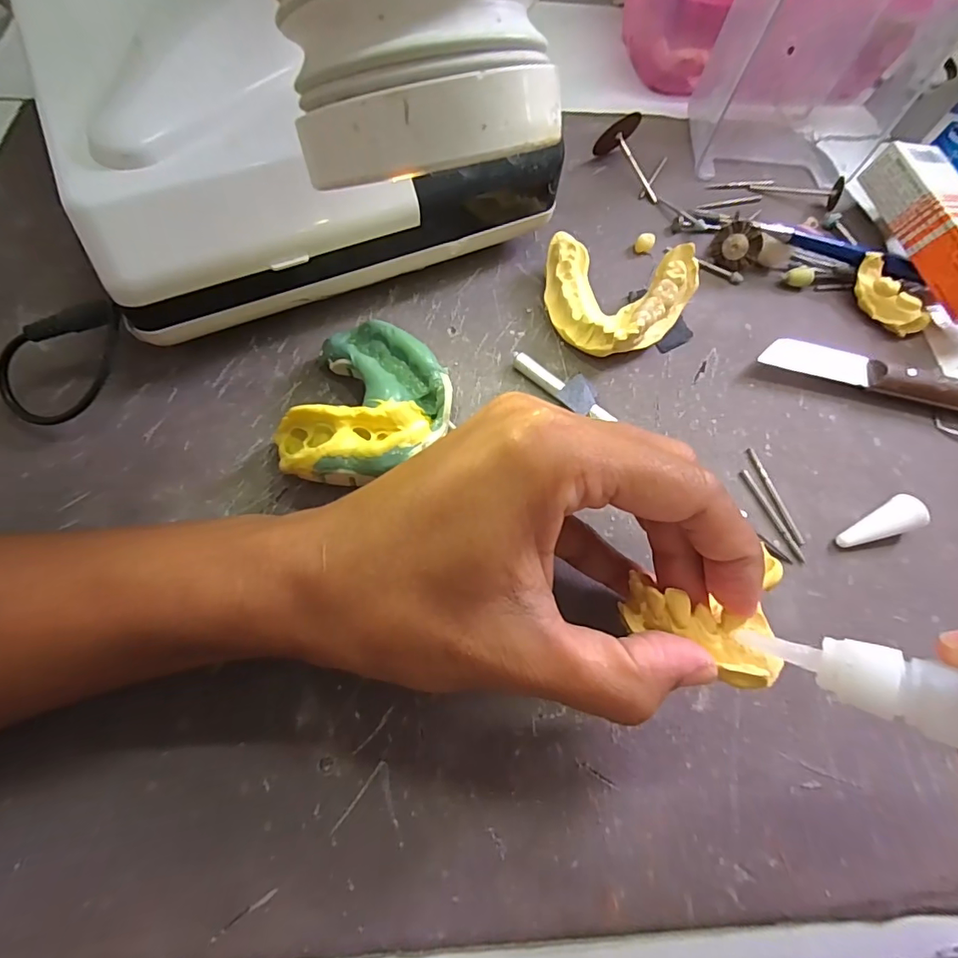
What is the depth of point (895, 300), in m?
0.24
